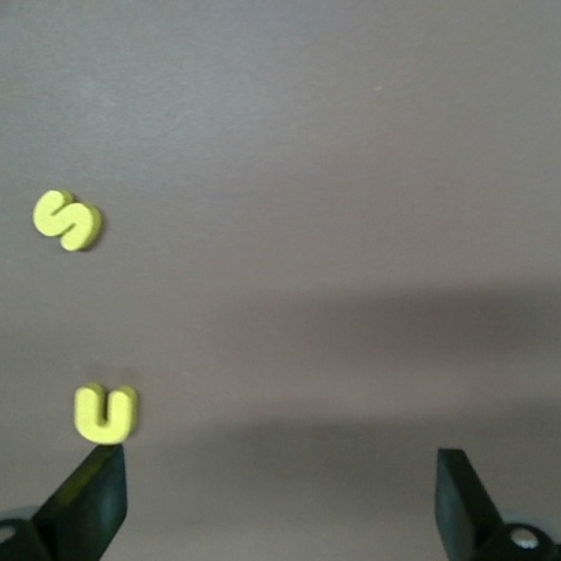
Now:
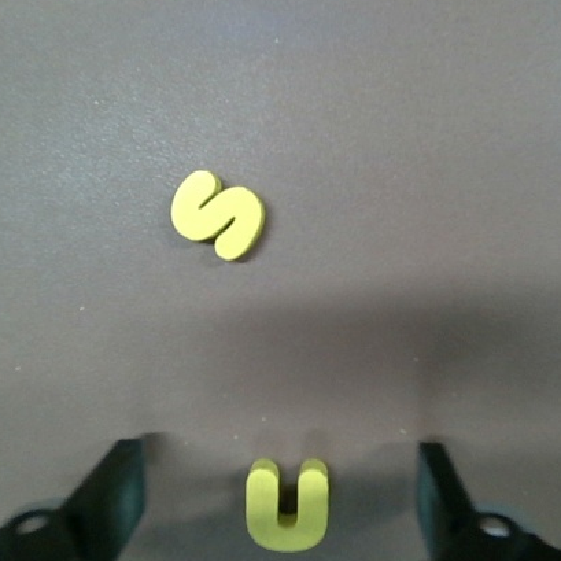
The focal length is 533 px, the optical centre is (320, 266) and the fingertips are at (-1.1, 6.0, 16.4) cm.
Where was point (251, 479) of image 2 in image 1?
[78, 395]
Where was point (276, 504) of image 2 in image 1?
[95, 411]
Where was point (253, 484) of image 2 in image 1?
[79, 398]
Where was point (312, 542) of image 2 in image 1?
[120, 435]
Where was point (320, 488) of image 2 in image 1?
[124, 402]
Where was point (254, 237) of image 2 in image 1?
[89, 237]
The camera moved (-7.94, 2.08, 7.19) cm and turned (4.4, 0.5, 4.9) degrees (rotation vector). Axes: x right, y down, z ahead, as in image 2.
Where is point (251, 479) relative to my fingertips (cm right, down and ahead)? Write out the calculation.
Same point in image 1: (78, 395)
Lens distortion: small
Corrected for the turn = (78, 395) rotated by (-4.4, -0.5, -4.9) degrees = (81, 461)
Disparity in x = 81 - 251 = -170 px
Pixels from centre = 81 - 320 = -239 px
Depth = (focal length × move right - pixels from centre × move ahead) / disparity = (533 × (-7.94) - (-239) × 7.19) / (-170) = (-4232.02 - (-1718.41)) / (-170) = -2513.61 / (-170) = 14.8 cm
Right of the camera = (x - centre x) × depth / focal length = (251 - 320) × 14.8 / 533 = -1.9 cm
Down from the camera = (y - centre y) × depth / focal length = (479 - 266) × 14.8 / 533 = 5.9 cm
From the fingertips = (right, down, depth) - fingertips = (-1.9, 5.9, 14.8) - (-1.1, 6.0, 16.4) = (-0.8, -0.1, -1.6) cm
If I closed now, would that point be between the fingertips? yes
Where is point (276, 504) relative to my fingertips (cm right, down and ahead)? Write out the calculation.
Same point in image 1: (95, 411)
Lens distortion: small
Corrected for the turn = (95, 411) rotated by (-4.4, -0.5, -4.9) degrees = (99, 476)
Disparity in x = 99 - 276 = -177 px
Pixels from centre = 99 - 320 = -221 px
Depth = (focal length × move right - pixels from centre × move ahead) / disparity = (533 × (-7.94) - (-221) × 7.19) / (-177) = (-4232.02 - (-1588.99)) / (-177) = -2643.03 / (-177) = 14.9 cm
Right of the camera = (x - centre x) × depth / focal length = (276 - 320) × 14.9 / 533 = -1.2 cm
Down from the camera = (y - centre y) × depth / focal length = (504 - 266) × 14.9 / 533 = 6.7 cm
From the fingertips = (right, down, depth) - fingertips = (-1.2, 6.7, 14.9) - (-1.1, 6.0, 16.4) = (-0.1, 0.7, -1.5) cm
If I closed now, would that point be between the fingertips? yes
